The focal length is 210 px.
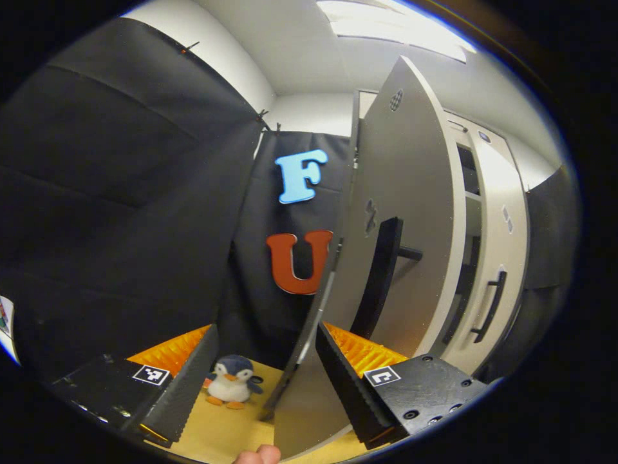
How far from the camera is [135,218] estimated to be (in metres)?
0.494

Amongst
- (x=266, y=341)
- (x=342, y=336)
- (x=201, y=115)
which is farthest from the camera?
(x=266, y=341)

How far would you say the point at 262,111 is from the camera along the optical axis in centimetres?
114.1

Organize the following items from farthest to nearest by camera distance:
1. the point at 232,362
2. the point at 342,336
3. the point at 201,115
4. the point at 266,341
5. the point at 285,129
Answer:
the point at 285,129 → the point at 266,341 → the point at 201,115 → the point at 232,362 → the point at 342,336

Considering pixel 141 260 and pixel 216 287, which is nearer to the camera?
pixel 141 260

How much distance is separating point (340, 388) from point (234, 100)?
1.189 m

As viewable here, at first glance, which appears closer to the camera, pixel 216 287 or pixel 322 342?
pixel 322 342

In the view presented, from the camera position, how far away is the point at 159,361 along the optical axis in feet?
0.216

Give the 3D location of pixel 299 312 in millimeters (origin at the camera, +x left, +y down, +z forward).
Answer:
(36, 420, 901)

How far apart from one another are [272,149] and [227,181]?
416mm

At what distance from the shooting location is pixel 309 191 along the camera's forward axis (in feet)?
3.411

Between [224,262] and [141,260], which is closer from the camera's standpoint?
[141,260]

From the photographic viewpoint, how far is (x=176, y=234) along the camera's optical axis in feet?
2.192

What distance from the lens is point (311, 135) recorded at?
116.0cm

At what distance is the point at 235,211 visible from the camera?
1.016m

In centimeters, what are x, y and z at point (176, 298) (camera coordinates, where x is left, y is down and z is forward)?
(52.5, 30.6, 67.6)

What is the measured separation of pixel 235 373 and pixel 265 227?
768 millimetres

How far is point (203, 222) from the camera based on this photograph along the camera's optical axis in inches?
31.47

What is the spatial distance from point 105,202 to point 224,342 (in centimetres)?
93.8

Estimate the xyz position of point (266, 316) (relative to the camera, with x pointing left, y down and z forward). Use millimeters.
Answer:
(190, 462, 911)

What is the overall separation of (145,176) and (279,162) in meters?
0.741

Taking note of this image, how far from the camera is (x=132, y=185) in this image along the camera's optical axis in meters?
0.459

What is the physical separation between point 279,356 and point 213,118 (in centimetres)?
132.1
